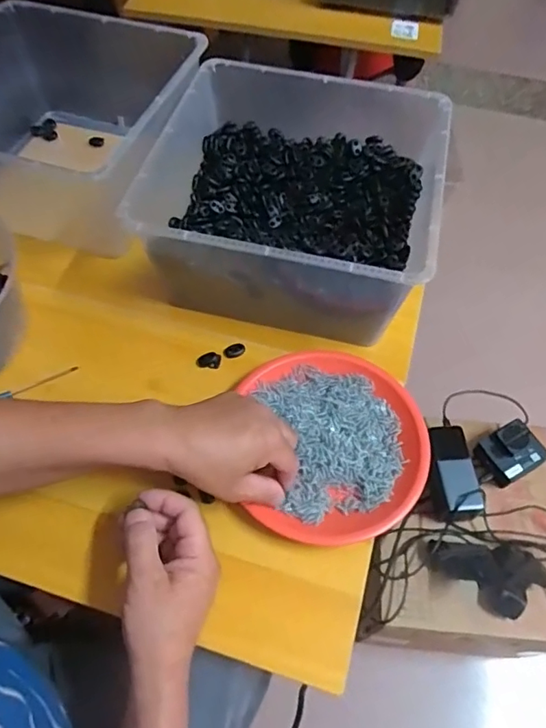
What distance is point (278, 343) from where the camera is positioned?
1.903ft

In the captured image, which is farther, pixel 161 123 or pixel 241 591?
pixel 161 123

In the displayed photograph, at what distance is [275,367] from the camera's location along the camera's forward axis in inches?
21.22

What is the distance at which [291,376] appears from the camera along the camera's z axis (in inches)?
21.25

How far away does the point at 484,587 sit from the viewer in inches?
25.75

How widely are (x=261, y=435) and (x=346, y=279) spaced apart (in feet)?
0.53

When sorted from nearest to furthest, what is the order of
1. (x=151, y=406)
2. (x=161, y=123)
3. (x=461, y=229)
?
(x=151, y=406) < (x=161, y=123) < (x=461, y=229)

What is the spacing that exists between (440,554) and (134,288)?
531 mm

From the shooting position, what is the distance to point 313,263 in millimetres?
463

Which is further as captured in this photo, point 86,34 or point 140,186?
point 86,34

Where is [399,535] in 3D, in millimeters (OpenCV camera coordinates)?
(176, 239, 727)

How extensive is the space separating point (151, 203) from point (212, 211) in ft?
0.41

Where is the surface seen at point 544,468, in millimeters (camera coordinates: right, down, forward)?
(404, 156, 777)

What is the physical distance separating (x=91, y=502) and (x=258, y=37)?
94.7cm

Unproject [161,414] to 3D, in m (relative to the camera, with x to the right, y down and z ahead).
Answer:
(-0.088, 0.040, 0.413)

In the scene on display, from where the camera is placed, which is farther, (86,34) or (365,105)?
(86,34)

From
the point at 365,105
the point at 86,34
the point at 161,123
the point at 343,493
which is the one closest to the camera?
the point at 343,493

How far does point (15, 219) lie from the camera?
0.69 meters

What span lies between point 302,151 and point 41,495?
510mm

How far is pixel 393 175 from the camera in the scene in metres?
0.62

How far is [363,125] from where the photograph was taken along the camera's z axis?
64.9cm

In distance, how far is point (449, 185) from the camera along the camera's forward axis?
130.8cm

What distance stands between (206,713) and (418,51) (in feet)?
3.66
